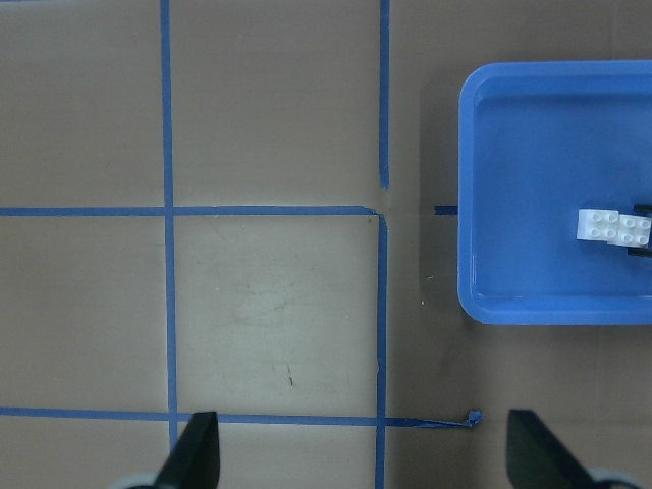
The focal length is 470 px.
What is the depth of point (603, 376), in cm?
52.1
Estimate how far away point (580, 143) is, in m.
0.505
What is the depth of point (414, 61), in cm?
51.1
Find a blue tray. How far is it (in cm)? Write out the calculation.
Pixel: (555, 134)
Endpoints: (555, 62), (555, 323)
Size in the image = 323 - 62 = 261 px
Physical size ≈ 26.4 cm
Distance from the camera = focal length × physical size / size in the image = 470 × 26.4 / 261 = 47.5 cm
